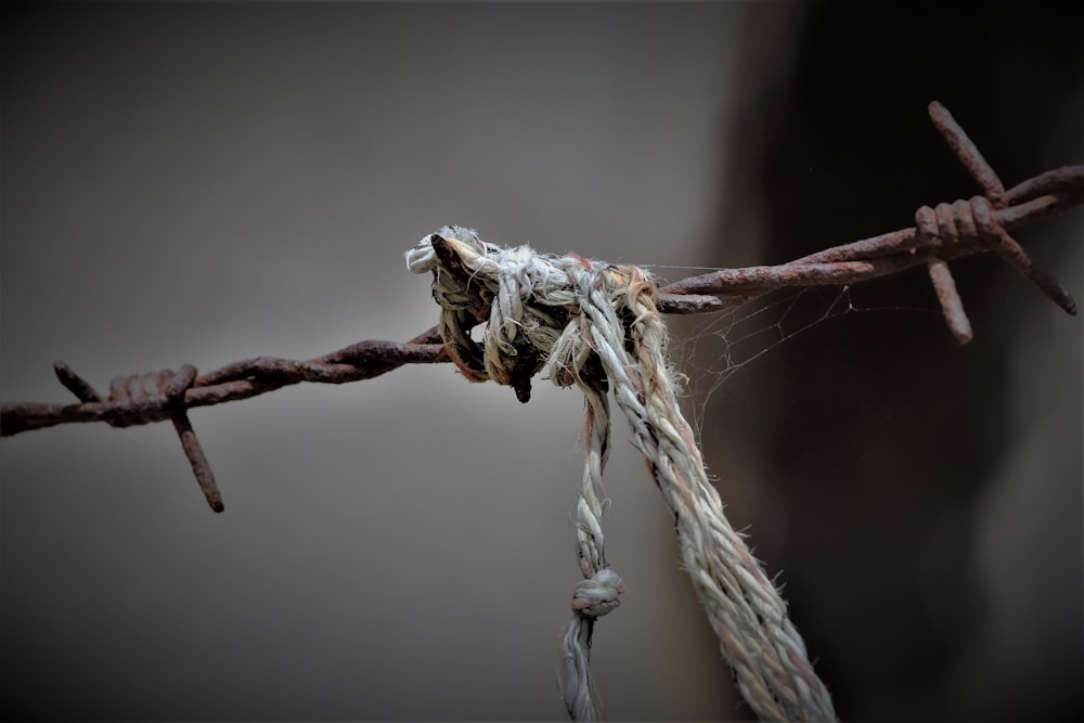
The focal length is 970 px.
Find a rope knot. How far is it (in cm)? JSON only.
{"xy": [519, 306], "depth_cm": 13.6}
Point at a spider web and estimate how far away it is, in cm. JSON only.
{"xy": [752, 336], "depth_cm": 16.5}
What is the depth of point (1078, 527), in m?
0.138
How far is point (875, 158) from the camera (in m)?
0.148
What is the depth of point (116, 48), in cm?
21.8
